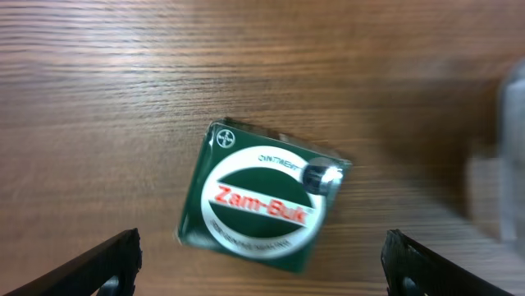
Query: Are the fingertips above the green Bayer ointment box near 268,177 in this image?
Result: No.
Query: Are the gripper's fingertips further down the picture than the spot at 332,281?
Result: No.
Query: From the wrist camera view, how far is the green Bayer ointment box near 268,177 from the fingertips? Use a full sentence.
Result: The separation between the fingertips and the green Bayer ointment box near 268,177 measures 0.032 m.
